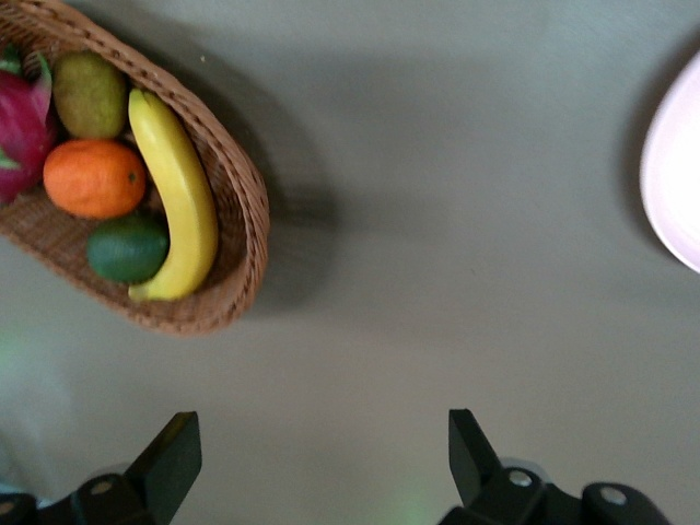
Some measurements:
Shifting the dragon fruit at pixel (27, 123) which way, right or left in the camera view, would widen the horizontal gap between it and the banana at pixel (166, 148)?

left

Sliding the dragon fruit at pixel (27, 123) away from the banana at pixel (166, 148)? Push it left or right, as the camera sees it?

left

